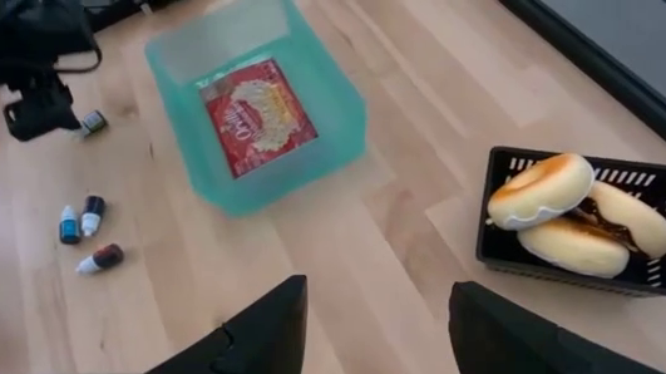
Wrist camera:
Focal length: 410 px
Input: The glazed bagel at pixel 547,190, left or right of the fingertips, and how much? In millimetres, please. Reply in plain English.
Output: Lining my fingers up with the glazed bagel at pixel 547,190 takes a sideways move of 141 mm to the right.
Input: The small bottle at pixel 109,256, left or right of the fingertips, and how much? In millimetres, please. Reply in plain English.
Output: Lining my fingers up with the small bottle at pixel 109,256 takes a sideways move of 258 mm to the left.
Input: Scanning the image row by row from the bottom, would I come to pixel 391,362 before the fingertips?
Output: Yes.
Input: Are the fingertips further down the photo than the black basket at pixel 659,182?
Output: Yes.
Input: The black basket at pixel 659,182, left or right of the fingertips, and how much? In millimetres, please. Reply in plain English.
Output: Lining my fingers up with the black basket at pixel 659,182 takes a sideways move of 252 mm to the right.
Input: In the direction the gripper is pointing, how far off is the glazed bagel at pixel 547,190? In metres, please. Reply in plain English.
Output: For the fingertips to be even with the glazed bagel at pixel 547,190, the arm must advance 0.195 m.
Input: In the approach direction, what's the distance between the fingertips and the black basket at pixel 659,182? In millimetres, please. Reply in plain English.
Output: To be level with the black basket at pixel 659,182, the gripper must still advance 231 mm.
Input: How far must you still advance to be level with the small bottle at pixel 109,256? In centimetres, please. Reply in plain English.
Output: Only counting the approach direction, the small bottle at pixel 109,256 is forward of the fingertip plane by 29.3 cm.
